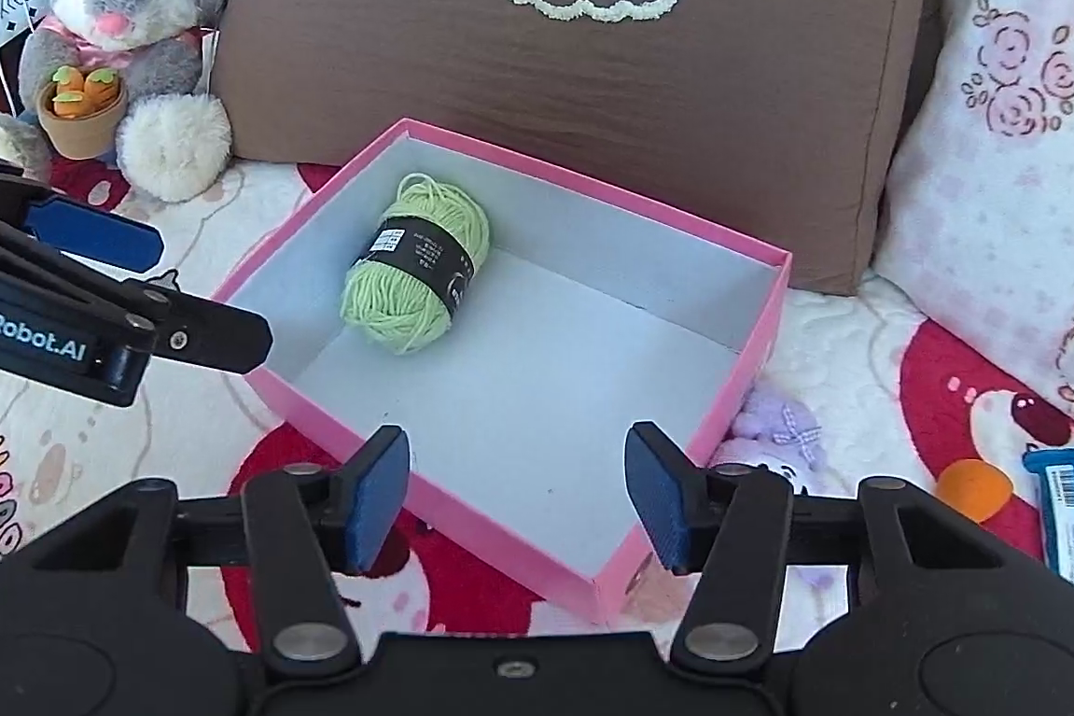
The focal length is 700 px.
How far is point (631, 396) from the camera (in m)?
0.433
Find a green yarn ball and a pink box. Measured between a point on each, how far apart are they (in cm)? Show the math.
Green yarn ball: pixel (419, 266), depth ~ 44.5 cm
Pink box: pixel (745, 357), depth ~ 32.1 cm
Offset across the image ~ 17.8 cm
Depth offset = 44.5 - 32.1 = 12.4 cm
Straight-line distance = sqrt(offset across the image**2 + depth offset**2) = sqrt(17.8**2 + 12.4**2) = 21.7 cm
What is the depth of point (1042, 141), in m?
0.296
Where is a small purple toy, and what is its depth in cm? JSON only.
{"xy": [778, 432], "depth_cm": 36.2}
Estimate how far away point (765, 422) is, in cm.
36.7
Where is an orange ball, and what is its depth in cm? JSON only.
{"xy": [978, 488], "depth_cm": 31.9}
